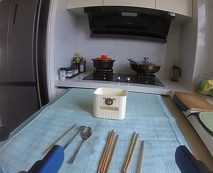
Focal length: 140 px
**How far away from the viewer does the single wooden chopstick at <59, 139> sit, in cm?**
approximately 48.4cm

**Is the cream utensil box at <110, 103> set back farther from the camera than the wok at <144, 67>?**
no

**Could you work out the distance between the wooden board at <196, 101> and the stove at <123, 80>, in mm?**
approximately 689mm

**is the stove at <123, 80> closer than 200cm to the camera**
yes

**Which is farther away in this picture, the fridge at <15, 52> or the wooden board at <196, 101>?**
the fridge

